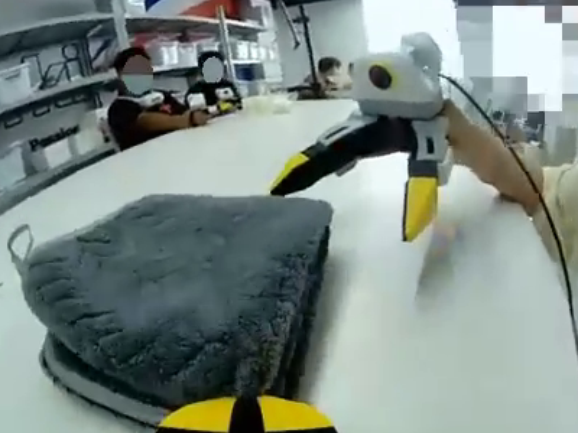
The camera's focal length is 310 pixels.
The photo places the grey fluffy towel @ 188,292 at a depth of 14.4 cm.
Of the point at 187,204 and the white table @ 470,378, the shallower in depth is the white table @ 470,378.
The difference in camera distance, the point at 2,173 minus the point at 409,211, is 115.8 cm.
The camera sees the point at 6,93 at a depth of 119.7 cm.
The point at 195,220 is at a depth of 20.1 cm.
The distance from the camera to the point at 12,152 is 140.0 cm.
